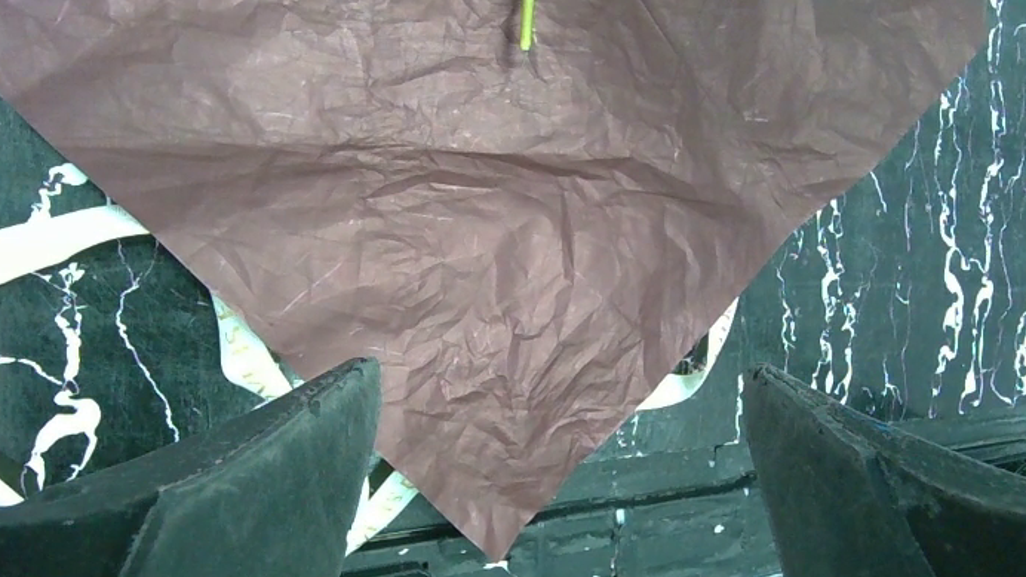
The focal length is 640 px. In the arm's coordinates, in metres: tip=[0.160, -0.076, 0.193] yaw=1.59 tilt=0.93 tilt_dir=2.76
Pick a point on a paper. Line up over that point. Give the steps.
Paper: pixel (463, 208)
Going straight down, the gripper lands at: (390, 318)
Gap right in the picture: about 0.036 m
Gap up in the picture: about 0.054 m
Picture right, in the arm's axes = (cos(yaw), sin(yaw)) = (cos(1.59), sin(1.59)) = (-0.019, 1.000)
Picture up, in the arm's axes = (-sin(yaw), cos(yaw)) = (-1.000, -0.019)
Move = gap right * picture right + gap up * picture up = 0.036 * (-0.019, 1.000) + 0.054 * (-1.000, -0.019) = (-0.055, 0.035) m
Target = tip + move = (0.160, -0.076) + (-0.055, 0.035) = (0.105, -0.041) m
Distance to move = sqrt((-0.055)^2 + 0.035^2) = 0.065 m
Lined up already (within 0.02 m)? 0.065 >= 0.02, so no
